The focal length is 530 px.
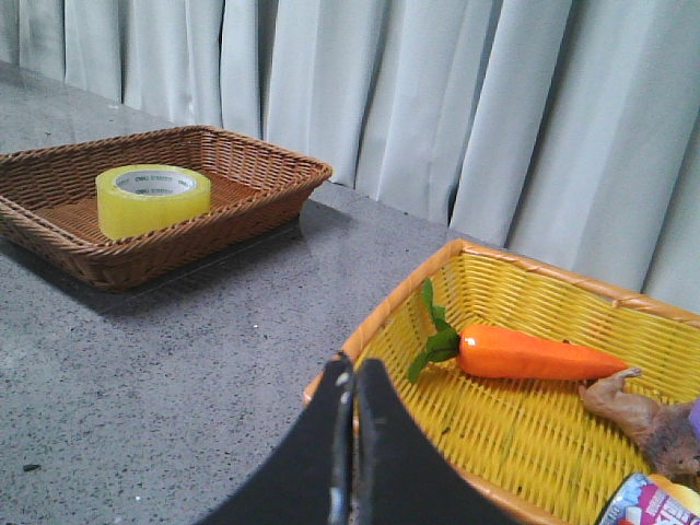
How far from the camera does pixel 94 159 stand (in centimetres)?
62.7

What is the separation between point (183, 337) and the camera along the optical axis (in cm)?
43.7

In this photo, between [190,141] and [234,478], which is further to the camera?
[190,141]

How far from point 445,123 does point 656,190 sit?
24.5cm

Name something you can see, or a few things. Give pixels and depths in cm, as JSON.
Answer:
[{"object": "yellow basket", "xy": [383, 317], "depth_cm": 38.6}, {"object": "small packet", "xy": [656, 506], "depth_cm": 28.4}]

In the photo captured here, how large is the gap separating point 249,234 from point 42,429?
0.294m

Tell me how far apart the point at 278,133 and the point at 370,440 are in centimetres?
80.1

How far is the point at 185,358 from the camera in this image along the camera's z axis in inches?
16.32

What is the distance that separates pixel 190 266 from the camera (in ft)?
1.755

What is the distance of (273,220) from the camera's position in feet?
2.006

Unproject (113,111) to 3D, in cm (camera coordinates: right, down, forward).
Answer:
(-44.1, -25.6, 98.7)

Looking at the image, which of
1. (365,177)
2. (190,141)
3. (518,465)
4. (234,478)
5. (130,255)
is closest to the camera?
(234,478)

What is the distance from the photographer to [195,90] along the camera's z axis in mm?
903

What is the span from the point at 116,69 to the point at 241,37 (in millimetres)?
352

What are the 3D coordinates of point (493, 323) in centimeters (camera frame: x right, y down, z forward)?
(13.0, 6.7, 50.2)

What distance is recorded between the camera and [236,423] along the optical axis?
36.3cm

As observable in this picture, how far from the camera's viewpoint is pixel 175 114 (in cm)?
96.0
